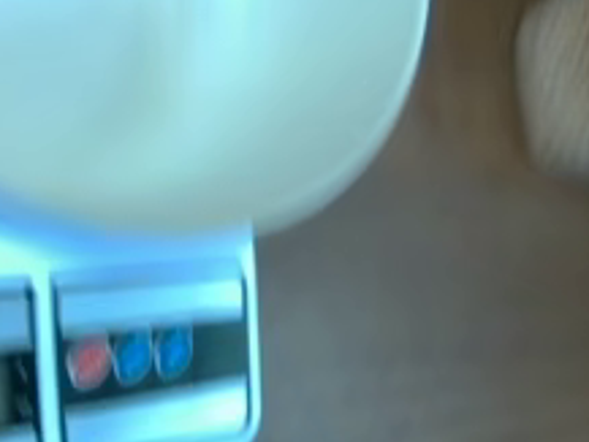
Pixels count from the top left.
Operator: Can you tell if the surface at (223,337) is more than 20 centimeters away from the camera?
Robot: yes
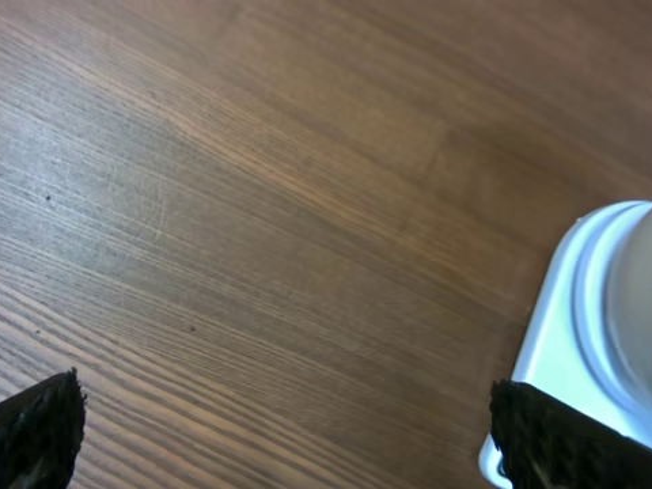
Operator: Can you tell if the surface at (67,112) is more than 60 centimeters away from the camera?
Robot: no
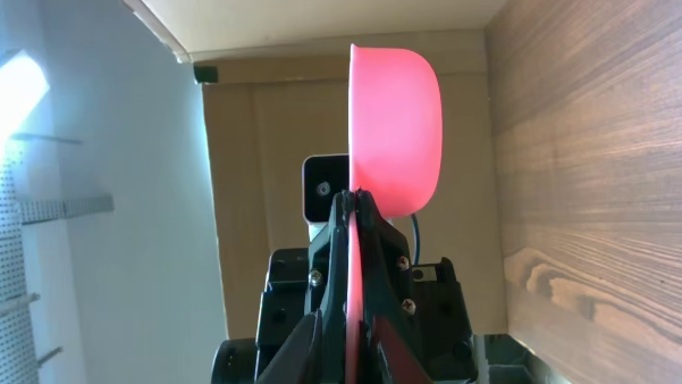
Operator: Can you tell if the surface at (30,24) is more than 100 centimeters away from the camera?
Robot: yes
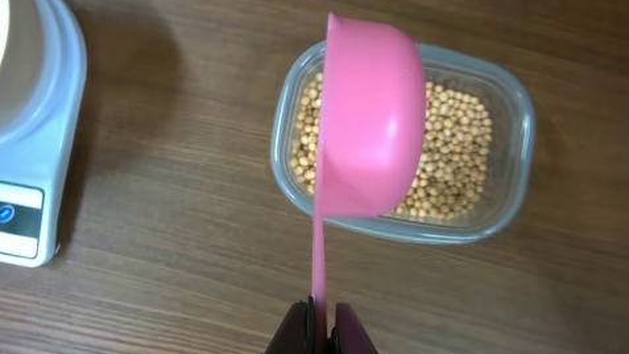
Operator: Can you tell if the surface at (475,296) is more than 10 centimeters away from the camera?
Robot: yes
